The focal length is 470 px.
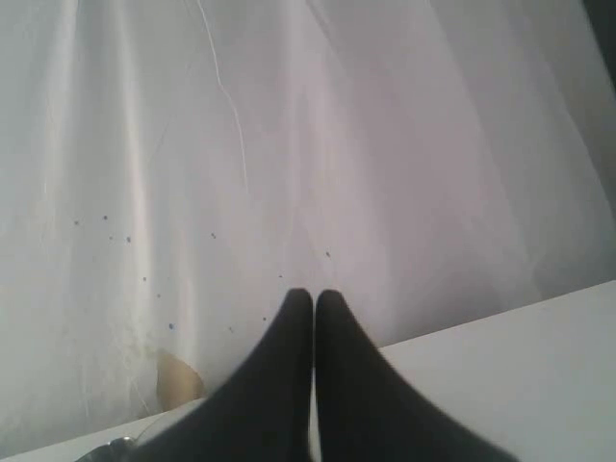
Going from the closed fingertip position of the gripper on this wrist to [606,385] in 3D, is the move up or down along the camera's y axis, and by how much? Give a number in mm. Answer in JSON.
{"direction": "down", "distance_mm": 141}

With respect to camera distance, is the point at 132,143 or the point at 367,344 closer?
the point at 367,344

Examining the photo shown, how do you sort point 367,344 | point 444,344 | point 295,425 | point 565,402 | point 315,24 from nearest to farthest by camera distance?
point 295,425 → point 367,344 → point 565,402 → point 444,344 → point 315,24

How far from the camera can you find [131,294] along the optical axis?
0.928m

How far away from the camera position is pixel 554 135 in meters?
0.749

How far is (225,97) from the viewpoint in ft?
2.769

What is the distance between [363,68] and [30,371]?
0.893 metres

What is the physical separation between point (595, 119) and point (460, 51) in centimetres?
23.1

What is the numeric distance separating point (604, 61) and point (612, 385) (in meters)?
0.504

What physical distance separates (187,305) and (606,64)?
0.815m

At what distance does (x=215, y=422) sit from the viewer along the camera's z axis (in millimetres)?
64

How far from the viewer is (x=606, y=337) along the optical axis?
21.84 inches

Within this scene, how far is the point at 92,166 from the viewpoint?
913 millimetres

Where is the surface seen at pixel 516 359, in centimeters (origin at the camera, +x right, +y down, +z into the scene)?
(25.8, 18.4, 58.9)

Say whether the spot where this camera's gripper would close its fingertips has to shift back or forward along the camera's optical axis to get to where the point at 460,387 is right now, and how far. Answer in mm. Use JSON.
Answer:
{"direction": "forward", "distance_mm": 460}

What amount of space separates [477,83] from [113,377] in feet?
2.877

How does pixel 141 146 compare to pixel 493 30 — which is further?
pixel 141 146

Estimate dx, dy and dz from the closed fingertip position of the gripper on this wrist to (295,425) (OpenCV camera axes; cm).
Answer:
(-0.3, -0.5, -5.6)

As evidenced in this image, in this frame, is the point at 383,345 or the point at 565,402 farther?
the point at 383,345

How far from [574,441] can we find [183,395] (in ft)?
2.365

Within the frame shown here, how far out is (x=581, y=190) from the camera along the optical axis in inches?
29.46

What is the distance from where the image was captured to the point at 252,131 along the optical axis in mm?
840

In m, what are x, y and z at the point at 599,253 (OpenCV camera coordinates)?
(0.457, 0.068, 0.749)

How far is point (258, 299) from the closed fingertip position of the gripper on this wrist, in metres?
0.775

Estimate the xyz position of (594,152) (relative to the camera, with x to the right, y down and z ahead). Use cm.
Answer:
(44.5, -8.9, 74.2)

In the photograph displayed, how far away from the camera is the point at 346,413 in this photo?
0.068 meters

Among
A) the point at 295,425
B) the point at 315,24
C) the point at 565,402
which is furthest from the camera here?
the point at 315,24
